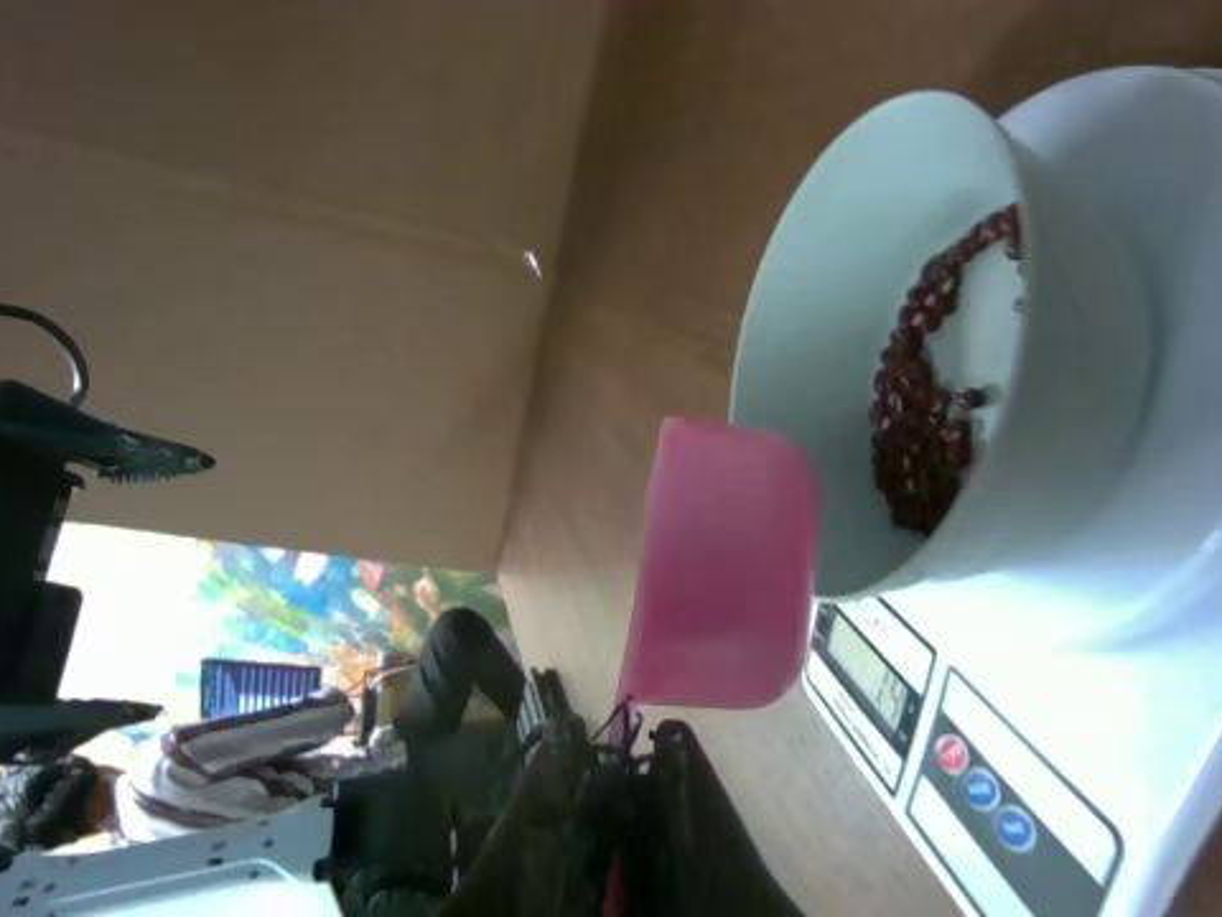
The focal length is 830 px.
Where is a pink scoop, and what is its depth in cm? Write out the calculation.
Location: (731, 510)
Opposite edges: (707, 706), (747, 429)
Size in the image = √((747 − 707)² + (706 − 429)²) = 280 px
Real size ≈ 3.7 cm
Distance from the camera = focal length × real size ÷ size in the image = 830 × 3.7 ÷ 280 = 11.0 cm
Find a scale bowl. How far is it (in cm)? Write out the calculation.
Location: (925, 166)
Opposite edges: (832, 146), (1040, 560)
Size in the image = √((1040 − 832)² + (560 − 146)²) = 463 px
Real size ≈ 11.6 cm
Distance from the camera = focal length × real size ÷ size in the image = 830 × 11.6 ÷ 463 = 20.8 cm
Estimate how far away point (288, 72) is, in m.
0.868
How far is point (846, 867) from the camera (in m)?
0.308
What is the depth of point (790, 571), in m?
0.108
